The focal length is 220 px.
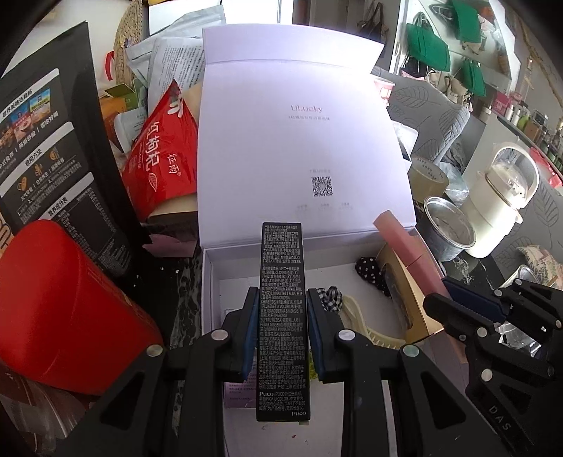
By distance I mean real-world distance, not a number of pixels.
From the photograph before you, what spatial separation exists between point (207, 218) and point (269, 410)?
0.150 metres

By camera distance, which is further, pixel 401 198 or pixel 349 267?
pixel 349 267

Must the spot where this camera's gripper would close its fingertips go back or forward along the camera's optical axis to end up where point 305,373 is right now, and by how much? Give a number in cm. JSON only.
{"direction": "back", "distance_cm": 3.9}

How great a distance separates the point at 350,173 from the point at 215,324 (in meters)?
0.187

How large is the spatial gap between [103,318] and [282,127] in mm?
216

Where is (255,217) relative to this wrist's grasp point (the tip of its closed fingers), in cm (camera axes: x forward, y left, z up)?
(5.2, 2.1, 5.2)

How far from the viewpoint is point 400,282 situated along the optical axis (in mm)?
174

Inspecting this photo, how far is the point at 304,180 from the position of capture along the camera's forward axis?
191mm

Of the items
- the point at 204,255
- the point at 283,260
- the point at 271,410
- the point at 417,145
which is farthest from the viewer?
the point at 417,145

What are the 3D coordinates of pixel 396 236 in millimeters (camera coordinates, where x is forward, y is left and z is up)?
(132, -79, 1)

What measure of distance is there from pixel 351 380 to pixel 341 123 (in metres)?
0.228

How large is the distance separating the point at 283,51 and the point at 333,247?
0.241 metres

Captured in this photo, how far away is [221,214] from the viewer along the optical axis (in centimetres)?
17.9

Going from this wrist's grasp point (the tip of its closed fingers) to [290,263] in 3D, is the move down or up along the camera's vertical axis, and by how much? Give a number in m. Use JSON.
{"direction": "up", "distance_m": 0.020}

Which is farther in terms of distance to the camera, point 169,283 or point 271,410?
point 169,283

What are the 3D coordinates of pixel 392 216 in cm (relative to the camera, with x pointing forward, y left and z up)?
(13.6, -7.8, 1.5)

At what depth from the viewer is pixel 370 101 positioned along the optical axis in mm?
214

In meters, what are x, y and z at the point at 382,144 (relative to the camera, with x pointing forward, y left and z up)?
(0.209, -0.116, 0.106)

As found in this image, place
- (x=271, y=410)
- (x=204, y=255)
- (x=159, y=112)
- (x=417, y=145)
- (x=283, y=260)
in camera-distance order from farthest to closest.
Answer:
(x=417, y=145), (x=159, y=112), (x=204, y=255), (x=283, y=260), (x=271, y=410)

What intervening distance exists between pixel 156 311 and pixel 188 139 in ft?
0.592

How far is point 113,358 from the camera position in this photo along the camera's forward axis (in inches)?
3.58

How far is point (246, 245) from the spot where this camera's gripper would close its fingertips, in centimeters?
6.5

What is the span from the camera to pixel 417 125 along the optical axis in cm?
44.3

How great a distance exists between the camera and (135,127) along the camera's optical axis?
0.884ft

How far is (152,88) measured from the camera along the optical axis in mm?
253

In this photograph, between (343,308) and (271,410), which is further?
(343,308)

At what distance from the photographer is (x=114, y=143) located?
0.239 m
